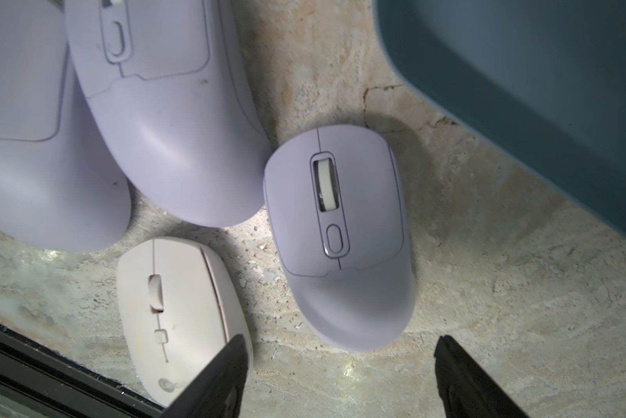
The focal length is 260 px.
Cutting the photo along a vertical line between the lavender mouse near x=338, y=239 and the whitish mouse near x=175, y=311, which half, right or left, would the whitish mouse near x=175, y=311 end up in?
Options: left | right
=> left
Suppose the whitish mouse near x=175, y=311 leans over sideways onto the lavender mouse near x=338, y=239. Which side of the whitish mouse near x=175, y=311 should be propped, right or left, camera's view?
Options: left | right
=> right
